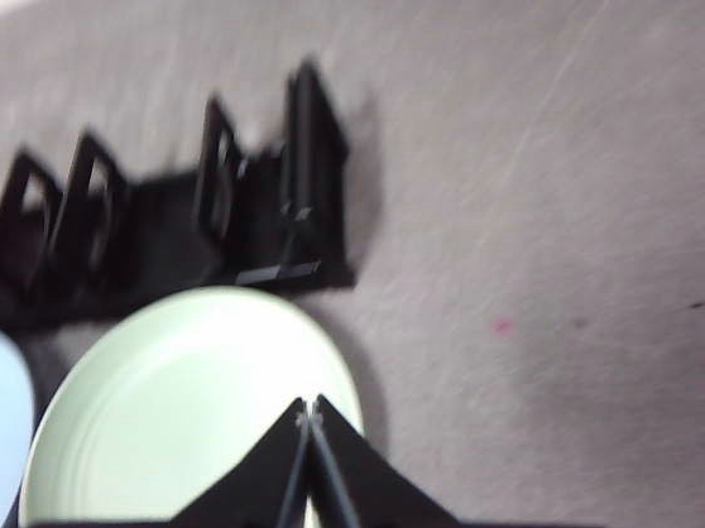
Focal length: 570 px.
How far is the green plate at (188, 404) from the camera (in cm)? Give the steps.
Actual size: about 19.3 cm
Edges: (25, 469), (330, 337)
Size in the image = sqrt((330 - 25)^2 + (469 - 337)^2) = 332 px
Depth = focal length * actual size / size in the image = 570 * 19.3 / 332 = 33.1 cm
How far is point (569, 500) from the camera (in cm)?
25.7
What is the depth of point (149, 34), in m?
0.556
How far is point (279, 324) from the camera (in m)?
0.337
